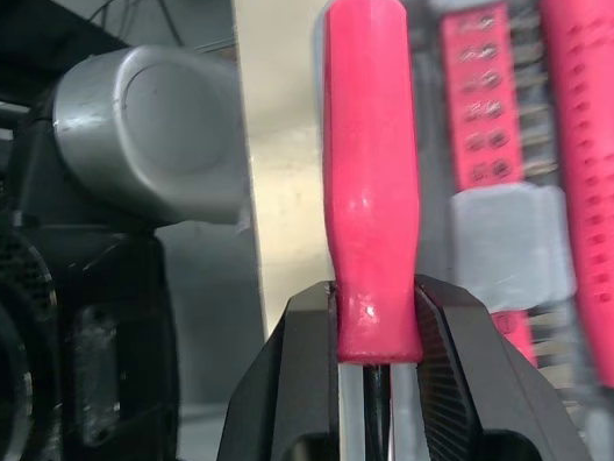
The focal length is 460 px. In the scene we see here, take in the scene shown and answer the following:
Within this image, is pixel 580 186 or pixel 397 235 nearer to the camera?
pixel 397 235

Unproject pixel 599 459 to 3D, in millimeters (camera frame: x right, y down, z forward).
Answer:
(73, 57, 107)

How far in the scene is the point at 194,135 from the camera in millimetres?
244

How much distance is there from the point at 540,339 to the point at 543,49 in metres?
0.075

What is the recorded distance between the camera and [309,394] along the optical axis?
2.43 inches

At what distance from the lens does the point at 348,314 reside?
0.085 m

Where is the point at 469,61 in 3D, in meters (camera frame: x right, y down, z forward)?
(0.042, -0.044, 0.118)

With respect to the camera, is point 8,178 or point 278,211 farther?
point 8,178

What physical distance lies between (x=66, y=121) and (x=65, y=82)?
28mm

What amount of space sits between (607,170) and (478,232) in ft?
0.109

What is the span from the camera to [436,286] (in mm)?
88

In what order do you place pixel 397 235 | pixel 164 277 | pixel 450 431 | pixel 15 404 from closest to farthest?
pixel 450 431 < pixel 397 235 < pixel 15 404 < pixel 164 277

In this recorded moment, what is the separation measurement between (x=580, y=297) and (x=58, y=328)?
18.4 cm

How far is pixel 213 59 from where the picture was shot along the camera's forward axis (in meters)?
0.267

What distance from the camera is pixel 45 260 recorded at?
0.619 feet

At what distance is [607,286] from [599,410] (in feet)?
0.105

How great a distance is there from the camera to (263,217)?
0.149 metres

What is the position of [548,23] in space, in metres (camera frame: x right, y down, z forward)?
(0.062, -0.053, 0.115)

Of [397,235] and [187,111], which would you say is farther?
[187,111]

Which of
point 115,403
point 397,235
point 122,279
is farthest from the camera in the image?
point 122,279

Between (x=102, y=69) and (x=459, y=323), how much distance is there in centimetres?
22.9

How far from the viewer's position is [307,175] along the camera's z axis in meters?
0.146

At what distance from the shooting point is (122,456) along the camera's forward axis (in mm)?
208
